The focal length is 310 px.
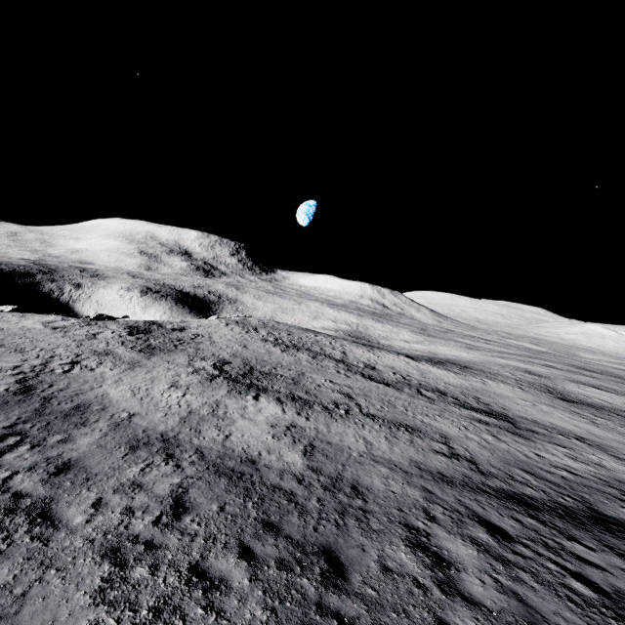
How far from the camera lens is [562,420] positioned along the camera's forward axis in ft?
93.4

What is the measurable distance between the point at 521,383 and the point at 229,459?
158 ft

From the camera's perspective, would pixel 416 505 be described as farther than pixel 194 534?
Yes

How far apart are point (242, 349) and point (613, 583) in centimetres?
3043

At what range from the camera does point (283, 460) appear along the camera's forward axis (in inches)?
480

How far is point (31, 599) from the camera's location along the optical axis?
16.7ft

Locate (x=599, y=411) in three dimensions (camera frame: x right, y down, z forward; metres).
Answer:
(33.13, 11.46, 36.12)

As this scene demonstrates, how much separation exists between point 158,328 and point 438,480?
3321cm

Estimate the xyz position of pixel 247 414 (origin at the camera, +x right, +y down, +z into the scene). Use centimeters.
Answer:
(-342, 537, 1644)

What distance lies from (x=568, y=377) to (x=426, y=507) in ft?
233

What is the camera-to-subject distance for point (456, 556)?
25.6 feet

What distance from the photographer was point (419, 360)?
4822 centimetres

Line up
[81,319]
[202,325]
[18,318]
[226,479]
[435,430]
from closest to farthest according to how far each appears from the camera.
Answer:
1. [226,479]
2. [435,430]
3. [18,318]
4. [81,319]
5. [202,325]

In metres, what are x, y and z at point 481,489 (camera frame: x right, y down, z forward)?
(6.66, 6.97, 12.29)

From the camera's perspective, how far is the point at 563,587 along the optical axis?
7219 millimetres

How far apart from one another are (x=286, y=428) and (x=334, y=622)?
10.3m

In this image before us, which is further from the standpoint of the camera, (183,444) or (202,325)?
(202,325)

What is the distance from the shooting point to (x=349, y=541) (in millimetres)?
7758

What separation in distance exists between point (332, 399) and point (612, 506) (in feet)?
46.2

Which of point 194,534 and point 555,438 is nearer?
point 194,534

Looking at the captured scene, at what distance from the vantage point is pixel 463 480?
509 inches

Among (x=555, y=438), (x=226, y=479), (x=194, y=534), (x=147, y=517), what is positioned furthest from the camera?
(x=555, y=438)

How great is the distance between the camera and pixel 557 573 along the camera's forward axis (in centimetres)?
770
